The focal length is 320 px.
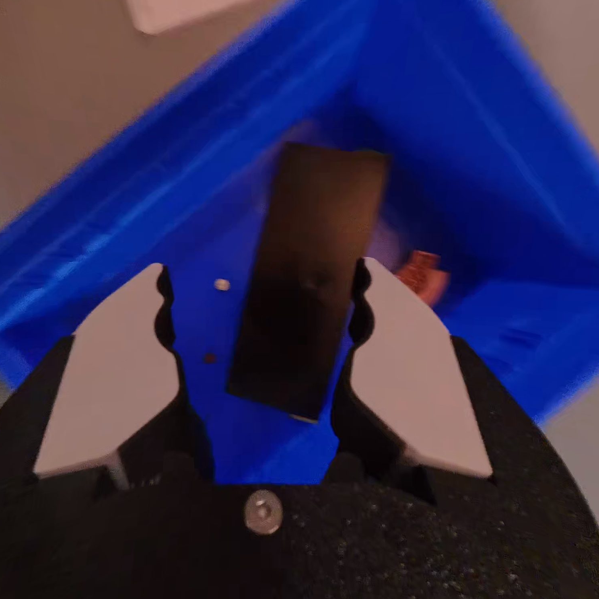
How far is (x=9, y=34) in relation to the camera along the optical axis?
0.684 feet

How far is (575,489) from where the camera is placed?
0.063m

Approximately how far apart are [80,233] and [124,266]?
74 millimetres

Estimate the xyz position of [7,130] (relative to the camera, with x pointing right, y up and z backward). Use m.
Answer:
(-0.218, 0.126, -0.214)

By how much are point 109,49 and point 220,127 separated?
147mm

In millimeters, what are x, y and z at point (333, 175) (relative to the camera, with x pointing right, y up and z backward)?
(22, 87, -228)

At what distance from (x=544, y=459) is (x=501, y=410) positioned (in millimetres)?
11

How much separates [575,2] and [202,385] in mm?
389

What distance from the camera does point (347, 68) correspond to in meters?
0.208

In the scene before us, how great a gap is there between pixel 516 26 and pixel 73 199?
1.049 feet

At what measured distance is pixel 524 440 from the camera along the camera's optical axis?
6.9 centimetres

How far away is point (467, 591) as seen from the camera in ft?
0.150

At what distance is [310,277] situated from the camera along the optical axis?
0.231 meters

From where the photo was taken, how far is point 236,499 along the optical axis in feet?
0.168

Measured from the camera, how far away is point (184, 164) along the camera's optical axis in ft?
0.545

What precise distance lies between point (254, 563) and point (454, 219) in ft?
0.809

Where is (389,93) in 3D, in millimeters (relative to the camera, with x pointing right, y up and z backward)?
(55, 131, -207)

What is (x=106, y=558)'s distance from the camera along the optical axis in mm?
43
